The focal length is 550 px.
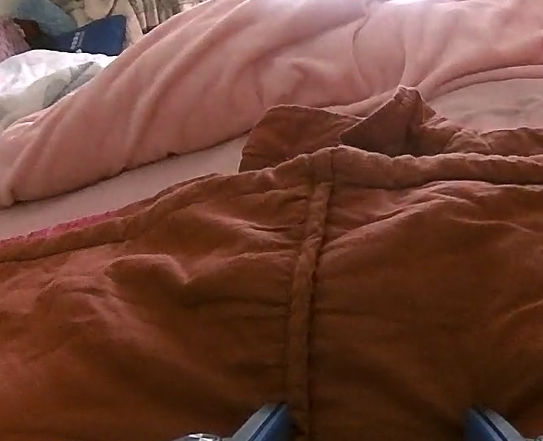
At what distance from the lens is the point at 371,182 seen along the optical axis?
0.685ft

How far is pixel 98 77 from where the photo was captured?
67.9 cm

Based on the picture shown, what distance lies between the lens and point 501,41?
618 millimetres

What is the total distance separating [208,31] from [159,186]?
0.210 m

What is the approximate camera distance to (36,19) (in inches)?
88.10

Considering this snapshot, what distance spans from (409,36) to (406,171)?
509 millimetres

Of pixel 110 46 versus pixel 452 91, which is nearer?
pixel 452 91

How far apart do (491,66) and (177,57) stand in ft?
1.227

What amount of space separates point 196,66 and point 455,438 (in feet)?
1.970

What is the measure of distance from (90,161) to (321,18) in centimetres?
33.6

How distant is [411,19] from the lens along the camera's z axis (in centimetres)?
67.4

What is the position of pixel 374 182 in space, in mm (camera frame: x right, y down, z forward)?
(38, -15, 209)

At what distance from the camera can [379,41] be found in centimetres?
66.1

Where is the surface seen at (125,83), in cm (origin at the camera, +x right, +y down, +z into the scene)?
(-18.4, -16.9, 66.4)

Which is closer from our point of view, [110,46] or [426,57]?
[426,57]

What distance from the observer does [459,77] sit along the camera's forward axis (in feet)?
2.027

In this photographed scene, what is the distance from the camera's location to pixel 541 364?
0.448ft

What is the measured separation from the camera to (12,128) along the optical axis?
0.722 metres

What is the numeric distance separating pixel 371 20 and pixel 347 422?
0.638 m

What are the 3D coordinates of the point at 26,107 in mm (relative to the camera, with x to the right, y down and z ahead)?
(-381, -180, 797)
